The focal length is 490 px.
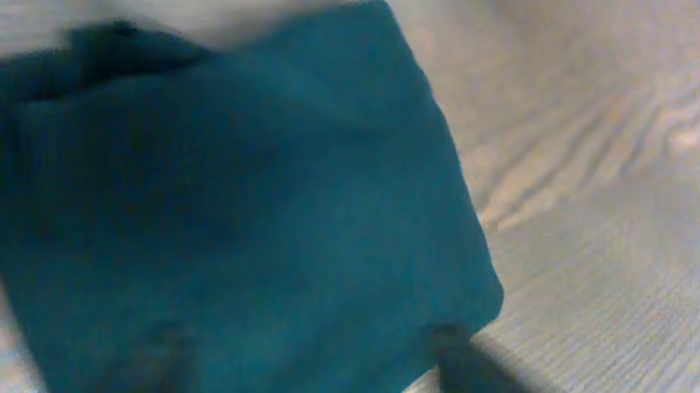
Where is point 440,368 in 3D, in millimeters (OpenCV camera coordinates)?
(15, 28, 84)

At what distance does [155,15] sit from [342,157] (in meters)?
0.121

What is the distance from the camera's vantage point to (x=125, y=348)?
7.74 inches

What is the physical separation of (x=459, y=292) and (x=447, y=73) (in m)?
0.146

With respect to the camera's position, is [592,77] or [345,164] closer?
[345,164]

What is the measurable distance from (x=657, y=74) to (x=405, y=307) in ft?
1.217

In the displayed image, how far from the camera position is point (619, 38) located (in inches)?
17.79

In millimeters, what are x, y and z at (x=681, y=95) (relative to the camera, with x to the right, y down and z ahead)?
(311, -96, 481)

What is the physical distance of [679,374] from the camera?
381 mm

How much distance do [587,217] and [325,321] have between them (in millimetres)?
233

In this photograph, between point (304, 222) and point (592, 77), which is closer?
point (304, 222)

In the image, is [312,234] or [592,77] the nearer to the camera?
[312,234]

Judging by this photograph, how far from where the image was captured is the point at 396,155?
0.281 meters

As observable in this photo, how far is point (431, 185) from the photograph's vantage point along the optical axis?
0.291 m

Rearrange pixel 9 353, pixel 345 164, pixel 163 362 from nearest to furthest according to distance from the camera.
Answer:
pixel 163 362 < pixel 9 353 < pixel 345 164

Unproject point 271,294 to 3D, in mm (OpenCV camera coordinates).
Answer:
(-37, 45, 226)

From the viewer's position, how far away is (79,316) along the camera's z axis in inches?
7.56

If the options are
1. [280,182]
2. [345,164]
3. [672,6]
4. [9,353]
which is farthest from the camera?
[672,6]

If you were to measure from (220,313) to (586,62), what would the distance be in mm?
363

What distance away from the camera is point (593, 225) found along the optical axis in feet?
1.223

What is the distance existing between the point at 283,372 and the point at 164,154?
112 mm

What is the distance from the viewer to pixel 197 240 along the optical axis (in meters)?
0.216

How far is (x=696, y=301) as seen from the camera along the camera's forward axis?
413mm
